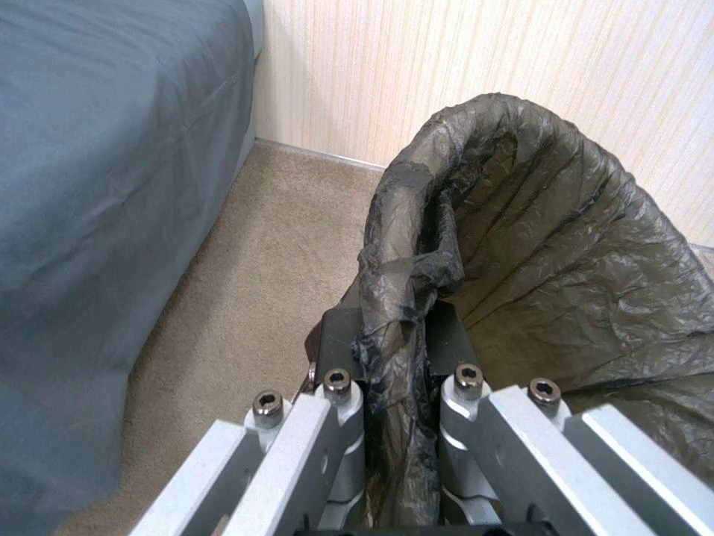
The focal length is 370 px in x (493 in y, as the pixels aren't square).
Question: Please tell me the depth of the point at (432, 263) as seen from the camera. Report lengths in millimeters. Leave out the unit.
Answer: 123

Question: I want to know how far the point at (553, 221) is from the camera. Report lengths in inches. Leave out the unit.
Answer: 7.7

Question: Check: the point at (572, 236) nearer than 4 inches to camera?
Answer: no

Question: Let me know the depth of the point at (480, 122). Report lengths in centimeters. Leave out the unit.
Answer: 16.0

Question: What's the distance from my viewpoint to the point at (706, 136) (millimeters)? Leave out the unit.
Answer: 799

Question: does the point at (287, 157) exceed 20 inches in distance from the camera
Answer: yes

